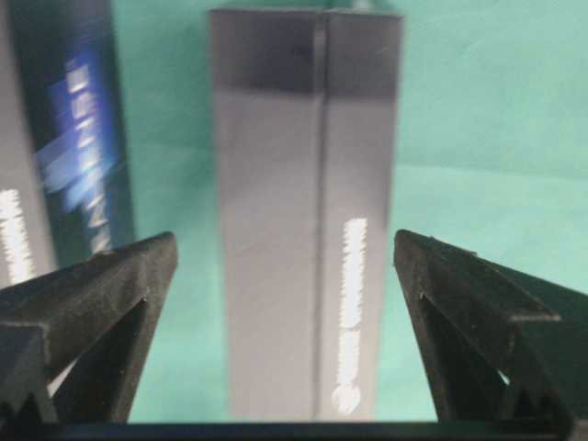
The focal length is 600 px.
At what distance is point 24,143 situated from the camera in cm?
18.3

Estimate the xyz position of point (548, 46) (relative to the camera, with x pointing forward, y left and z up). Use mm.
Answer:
(241, -104, 73)

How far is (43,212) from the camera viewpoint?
19.4 cm

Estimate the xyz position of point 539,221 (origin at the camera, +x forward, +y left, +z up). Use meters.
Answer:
(0.272, -0.113, 0.003)

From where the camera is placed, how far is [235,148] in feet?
0.584

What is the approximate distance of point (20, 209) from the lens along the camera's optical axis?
189 mm

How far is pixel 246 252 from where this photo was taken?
0.633ft

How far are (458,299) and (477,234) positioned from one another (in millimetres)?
167

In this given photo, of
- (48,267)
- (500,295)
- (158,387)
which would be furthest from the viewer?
(158,387)

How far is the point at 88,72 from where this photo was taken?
223 mm

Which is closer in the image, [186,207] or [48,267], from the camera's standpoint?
[48,267]

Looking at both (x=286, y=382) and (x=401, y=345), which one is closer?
(x=286, y=382)

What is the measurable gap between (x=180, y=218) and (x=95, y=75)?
0.080 m

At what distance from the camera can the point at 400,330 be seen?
0.298m

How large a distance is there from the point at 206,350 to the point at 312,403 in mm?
111

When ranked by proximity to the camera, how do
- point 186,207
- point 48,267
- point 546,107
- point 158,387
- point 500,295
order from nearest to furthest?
1. point 500,295
2. point 48,267
3. point 546,107
4. point 186,207
5. point 158,387

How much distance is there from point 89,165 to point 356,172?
107 mm

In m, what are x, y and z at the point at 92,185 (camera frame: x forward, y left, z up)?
(0.231, 0.077, 0.016)

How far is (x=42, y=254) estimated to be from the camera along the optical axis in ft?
0.646

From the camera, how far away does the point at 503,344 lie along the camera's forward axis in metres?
0.098

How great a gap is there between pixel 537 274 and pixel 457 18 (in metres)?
0.124

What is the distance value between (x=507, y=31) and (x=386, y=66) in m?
0.101
